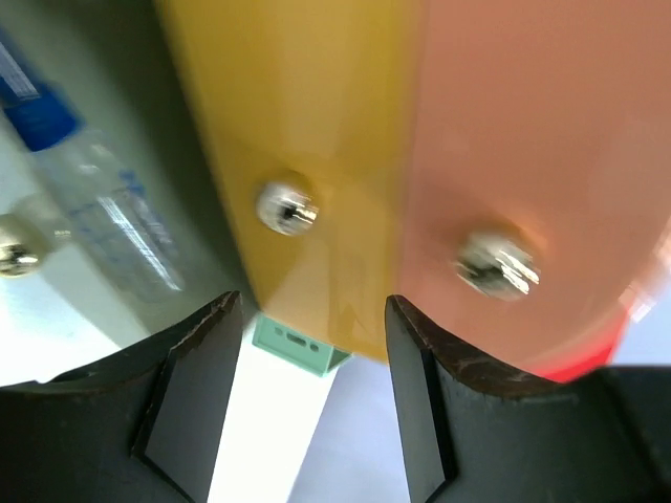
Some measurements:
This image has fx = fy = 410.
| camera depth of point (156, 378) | 8 cm. |
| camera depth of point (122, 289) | 27 cm. |
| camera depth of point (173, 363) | 9 cm. |
